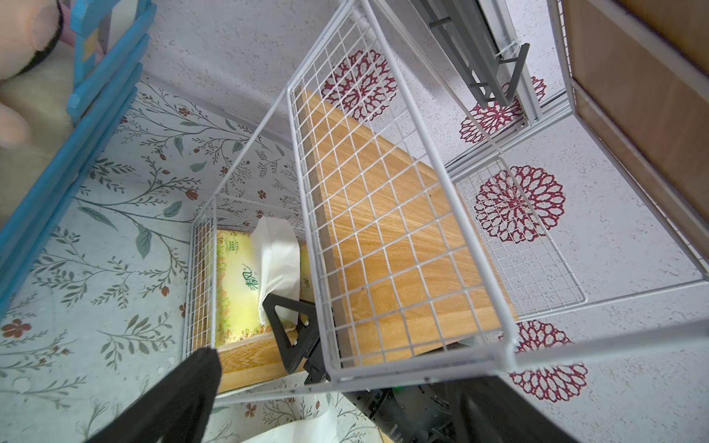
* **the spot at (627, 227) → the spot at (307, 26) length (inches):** 31.0
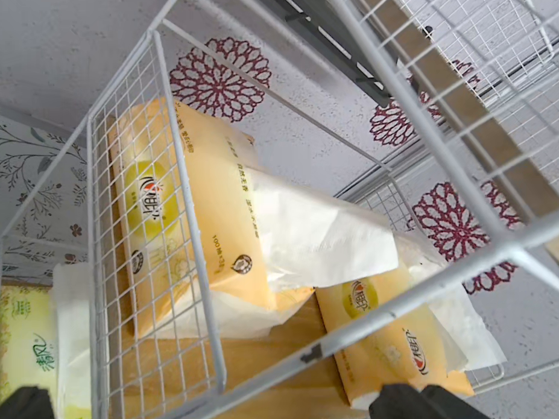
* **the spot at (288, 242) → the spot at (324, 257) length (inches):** 0.9
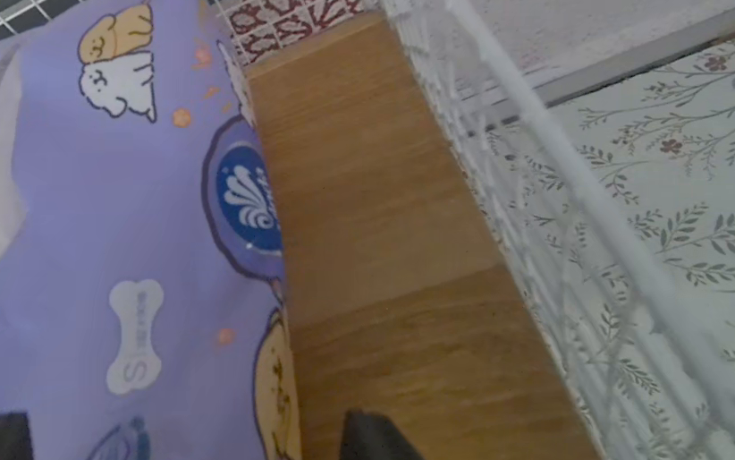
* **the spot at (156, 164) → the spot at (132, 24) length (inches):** 1.8
